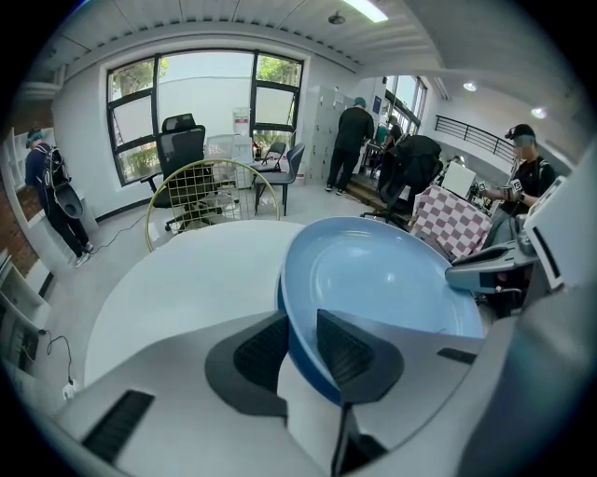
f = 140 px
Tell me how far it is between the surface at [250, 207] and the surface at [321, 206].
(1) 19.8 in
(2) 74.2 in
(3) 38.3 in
3
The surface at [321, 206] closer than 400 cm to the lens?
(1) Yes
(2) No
1
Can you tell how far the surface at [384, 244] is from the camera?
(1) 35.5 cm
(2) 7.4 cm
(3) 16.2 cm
3
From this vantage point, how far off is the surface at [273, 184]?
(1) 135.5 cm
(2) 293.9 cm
1
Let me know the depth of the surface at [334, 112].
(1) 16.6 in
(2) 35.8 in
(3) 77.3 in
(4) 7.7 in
3
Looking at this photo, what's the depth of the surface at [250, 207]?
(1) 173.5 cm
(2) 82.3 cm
1
